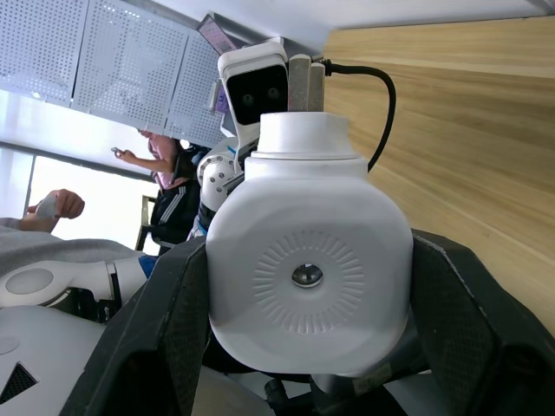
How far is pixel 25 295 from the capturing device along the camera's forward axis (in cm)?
30.8

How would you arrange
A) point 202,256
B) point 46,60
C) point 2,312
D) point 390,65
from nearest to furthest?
point 202,256 → point 2,312 → point 390,65 → point 46,60

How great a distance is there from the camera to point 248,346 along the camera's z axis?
0.094m

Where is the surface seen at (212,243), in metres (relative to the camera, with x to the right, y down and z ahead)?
(-0.017, 0.010, 0.089)

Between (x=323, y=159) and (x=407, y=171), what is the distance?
36.7cm

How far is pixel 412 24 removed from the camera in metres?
0.479

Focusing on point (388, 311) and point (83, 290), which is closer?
point (388, 311)

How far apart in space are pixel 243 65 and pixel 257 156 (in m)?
0.155

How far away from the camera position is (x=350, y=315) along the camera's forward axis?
9.3 centimetres

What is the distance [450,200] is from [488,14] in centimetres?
20.8

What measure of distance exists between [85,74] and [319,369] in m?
1.565

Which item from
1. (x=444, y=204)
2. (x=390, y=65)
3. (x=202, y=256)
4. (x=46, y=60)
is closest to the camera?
(x=202, y=256)

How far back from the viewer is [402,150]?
43.6cm

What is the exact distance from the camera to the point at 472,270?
69 millimetres

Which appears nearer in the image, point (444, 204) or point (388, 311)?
point (388, 311)

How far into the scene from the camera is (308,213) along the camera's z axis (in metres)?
0.085

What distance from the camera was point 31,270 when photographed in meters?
0.338

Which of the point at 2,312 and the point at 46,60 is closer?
the point at 2,312

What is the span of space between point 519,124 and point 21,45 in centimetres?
155.8

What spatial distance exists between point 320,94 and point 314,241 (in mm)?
46

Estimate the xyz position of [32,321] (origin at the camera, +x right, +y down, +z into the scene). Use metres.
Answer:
(-0.208, 0.098, 0.282)

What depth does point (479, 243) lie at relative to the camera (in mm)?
319

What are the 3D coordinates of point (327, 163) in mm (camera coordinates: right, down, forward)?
(13, -11, 88)
